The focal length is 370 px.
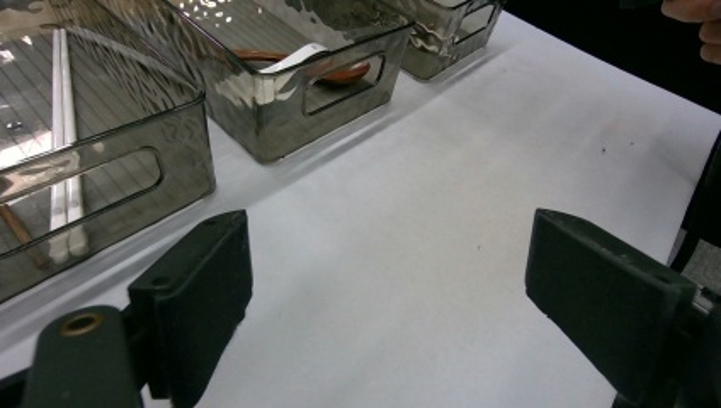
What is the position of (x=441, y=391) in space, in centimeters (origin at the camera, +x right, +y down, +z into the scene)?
(4.3, 10.0, 19.6)

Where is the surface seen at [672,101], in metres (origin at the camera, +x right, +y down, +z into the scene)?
(0.390, -0.129, 0.457)

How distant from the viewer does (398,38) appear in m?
0.285

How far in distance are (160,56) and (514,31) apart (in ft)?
1.519

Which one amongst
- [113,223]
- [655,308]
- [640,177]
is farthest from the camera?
[640,177]

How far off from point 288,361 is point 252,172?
135 millimetres

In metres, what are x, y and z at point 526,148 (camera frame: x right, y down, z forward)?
(0.155, -0.052, 0.343)

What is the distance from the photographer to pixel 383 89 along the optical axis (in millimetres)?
323

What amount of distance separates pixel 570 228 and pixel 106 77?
1.153ft

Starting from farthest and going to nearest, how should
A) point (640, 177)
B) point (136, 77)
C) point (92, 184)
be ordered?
point (640, 177) → point (136, 77) → point (92, 184)

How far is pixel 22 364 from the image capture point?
0.171 metres

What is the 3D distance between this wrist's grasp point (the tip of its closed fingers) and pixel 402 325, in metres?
0.121

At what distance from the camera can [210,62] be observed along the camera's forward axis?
0.807 ft

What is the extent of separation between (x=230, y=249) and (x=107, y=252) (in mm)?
169

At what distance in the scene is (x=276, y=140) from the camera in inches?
10.25

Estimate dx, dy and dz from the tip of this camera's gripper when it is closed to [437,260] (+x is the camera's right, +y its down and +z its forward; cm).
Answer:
(4.2, 3.0, 13.4)

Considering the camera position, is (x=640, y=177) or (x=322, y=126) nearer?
(x=322, y=126)

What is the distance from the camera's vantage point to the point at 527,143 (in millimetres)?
349

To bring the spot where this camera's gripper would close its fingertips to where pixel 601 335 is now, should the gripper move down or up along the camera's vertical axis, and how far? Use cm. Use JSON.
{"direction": "down", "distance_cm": 1.9}

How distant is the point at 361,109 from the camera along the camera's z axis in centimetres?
31.7

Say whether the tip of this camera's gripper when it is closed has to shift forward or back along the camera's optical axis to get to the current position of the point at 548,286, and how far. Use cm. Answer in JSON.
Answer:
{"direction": "back", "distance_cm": 2.6}

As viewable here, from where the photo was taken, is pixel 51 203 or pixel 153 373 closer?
pixel 153 373

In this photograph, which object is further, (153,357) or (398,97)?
(398,97)

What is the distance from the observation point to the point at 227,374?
0.600 ft

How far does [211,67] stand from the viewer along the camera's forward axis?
24.8 cm

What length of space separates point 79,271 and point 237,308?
16.7cm

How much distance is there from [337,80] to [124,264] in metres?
0.227
